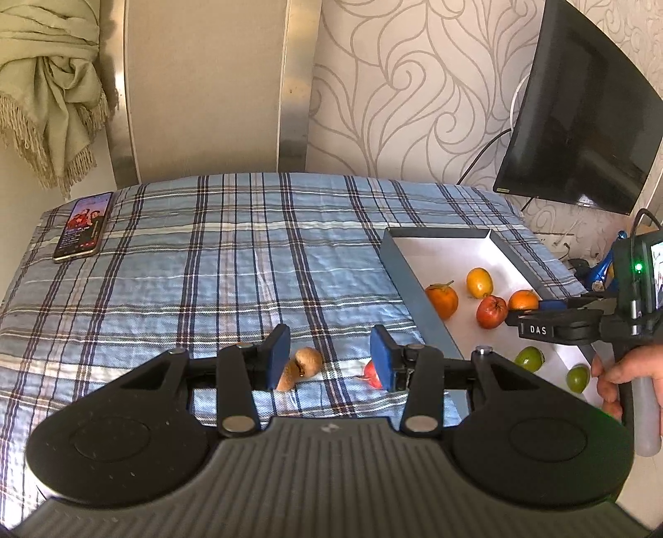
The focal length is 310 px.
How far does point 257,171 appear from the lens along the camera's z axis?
22.00 inches

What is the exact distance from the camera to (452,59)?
510mm

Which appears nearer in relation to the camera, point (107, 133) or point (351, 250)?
point (351, 250)

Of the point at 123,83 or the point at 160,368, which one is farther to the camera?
the point at 123,83

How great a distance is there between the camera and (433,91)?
55.8 centimetres

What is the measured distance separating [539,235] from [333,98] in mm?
837

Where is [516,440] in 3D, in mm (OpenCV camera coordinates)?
(39, 38, 48)

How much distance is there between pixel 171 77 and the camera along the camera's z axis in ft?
1.34

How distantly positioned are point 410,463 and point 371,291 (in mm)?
284

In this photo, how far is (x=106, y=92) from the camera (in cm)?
37.6

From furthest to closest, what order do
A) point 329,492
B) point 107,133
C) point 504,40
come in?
1. point 504,40
2. point 107,133
3. point 329,492

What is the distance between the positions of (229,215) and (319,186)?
148mm

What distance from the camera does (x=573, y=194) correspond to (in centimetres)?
70.8

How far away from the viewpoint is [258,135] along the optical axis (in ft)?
1.69

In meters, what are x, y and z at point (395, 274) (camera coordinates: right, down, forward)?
(0.070, 0.016, 0.330)

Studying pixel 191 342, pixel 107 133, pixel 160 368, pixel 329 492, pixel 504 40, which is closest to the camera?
pixel 329 492

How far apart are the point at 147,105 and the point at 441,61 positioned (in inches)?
22.74

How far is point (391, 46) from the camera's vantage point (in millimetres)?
484

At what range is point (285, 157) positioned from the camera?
21.47 inches

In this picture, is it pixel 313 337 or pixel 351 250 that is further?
pixel 351 250

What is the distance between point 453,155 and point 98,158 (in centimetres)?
76.9

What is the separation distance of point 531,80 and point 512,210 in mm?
298

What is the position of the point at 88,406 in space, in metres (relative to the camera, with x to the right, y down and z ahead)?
(-0.059, 0.036, 0.052)
